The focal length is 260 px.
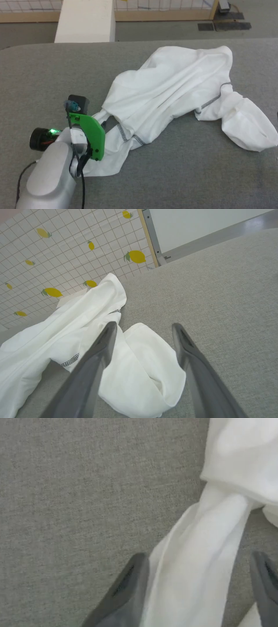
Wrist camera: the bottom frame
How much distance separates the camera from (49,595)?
139 millimetres

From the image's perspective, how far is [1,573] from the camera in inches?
5.62

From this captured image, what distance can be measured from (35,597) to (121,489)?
69 mm

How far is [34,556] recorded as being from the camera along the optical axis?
0.469ft

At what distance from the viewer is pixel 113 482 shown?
0.14 meters

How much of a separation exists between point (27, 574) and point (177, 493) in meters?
0.09

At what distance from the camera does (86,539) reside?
0.466 feet

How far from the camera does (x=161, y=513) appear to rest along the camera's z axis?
0.14m

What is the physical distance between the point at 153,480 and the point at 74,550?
0.06 m

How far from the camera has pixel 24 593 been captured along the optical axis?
0.456 feet

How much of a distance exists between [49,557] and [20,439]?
6.8cm

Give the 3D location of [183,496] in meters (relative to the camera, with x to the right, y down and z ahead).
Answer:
(0.025, -0.015, 0.146)

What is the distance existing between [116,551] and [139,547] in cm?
1.2

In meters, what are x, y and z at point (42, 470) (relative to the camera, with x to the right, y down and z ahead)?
(-0.050, -0.027, 0.152)

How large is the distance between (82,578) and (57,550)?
19 mm

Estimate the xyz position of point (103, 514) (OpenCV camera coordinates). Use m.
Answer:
(-0.018, -0.004, 0.143)

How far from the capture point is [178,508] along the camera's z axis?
0.475 ft

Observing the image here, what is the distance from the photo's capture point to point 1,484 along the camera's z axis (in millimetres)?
156
